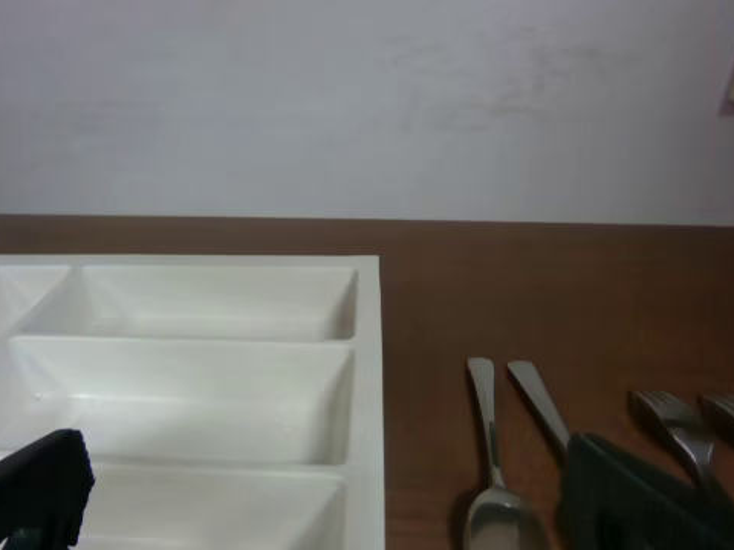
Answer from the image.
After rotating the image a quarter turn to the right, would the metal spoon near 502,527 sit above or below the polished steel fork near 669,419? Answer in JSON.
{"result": "above"}
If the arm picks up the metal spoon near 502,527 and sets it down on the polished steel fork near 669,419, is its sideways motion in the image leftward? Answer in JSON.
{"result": "no"}
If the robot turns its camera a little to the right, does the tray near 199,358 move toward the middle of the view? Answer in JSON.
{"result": "no"}
